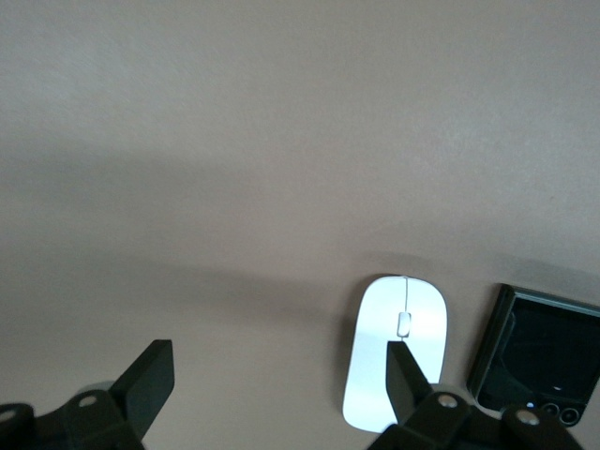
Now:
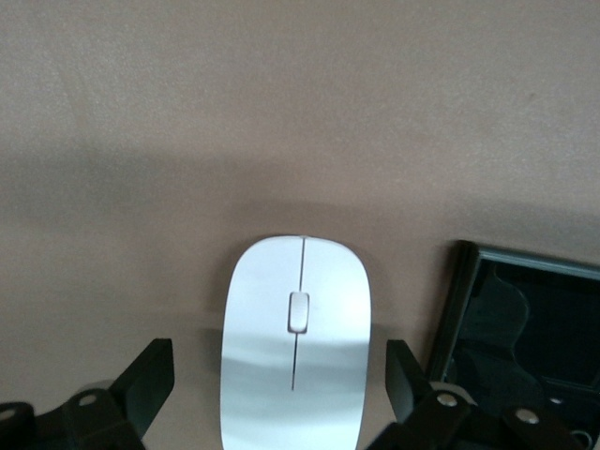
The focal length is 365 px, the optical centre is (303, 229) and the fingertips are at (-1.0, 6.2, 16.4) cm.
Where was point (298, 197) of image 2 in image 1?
[400, 251]
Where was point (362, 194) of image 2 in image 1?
[440, 251]
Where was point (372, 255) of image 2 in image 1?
[445, 290]
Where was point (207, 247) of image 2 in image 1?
[343, 279]
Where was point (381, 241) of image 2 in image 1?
[451, 282]
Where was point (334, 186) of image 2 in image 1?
[425, 245]
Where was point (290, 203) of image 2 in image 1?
[395, 255]
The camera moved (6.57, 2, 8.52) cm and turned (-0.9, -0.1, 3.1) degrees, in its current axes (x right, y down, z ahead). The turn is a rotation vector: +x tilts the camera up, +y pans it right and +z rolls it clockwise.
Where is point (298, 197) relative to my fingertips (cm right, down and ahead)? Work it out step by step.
In image 1: (400, 251)
Lens distortion: small
Without the rotation = (400, 251) rotated by (0.9, 0.1, -3.1) degrees = (402, 240)
Shift in x = 402 − 298 = 104 px
Pixels from centre = 402 − 303 = 99 px
Depth = (focal length × move right − pixels from centre × move ahead) / shift = (365 × 6.57 − 99 × 8.52) / 104 = (2398.05 − 843.48) / 104 = 1554.57 / 104 = 14.9 cm
Right of the camera = (x − centre x) × depth / focal length = (298 − 303) × 14.9 / 365 = -0.2 cm
Down from the camera = (y − centre y) × depth / focal length = (197 − 229) × 14.9 / 365 = -1.3 cm
From the fingertips = (right, down, depth) − fingertips = (-0.2, -1.3, 14.9) − (-1.0, 6.2, 16.4) = (0.8, -7.5, -1.5) cm
Would closing now pinch that exact spot? no
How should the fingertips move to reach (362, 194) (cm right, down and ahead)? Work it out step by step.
In image 1: (440, 251)
Lens distortion: small
Without the rotation = (440, 251) rotated by (0.9, 0.1, -3.1) degrees = (441, 238)
Shift in x = 441 − 362 = 79 px
Pixels from centre = 441 − 303 = 138 px
Depth = (focal length × move right − pixels from centre × move ahead) / shift = (365 × 6.57 − 138 × 8.52) / 79 = (2398.05 − 1175.76) / 79 = 1222.29 / 79 = 15.5 cm
Right of the camera = (x − centre x) × depth / focal length = (362 − 303) × 15.5 / 365 = 2.5 cm
Down from the camera = (y − centre y) × depth / focal length = (194 − 229) × 15.5 / 365 = -1.5 cm
From the fingertips = (right, down, depth) − fingertips = (2.5, -1.5, 15.5) − (-1.0, 6.2, 16.4) = (3.5, -7.7, -0.9) cm
Would closing now pinch that exact spot? no
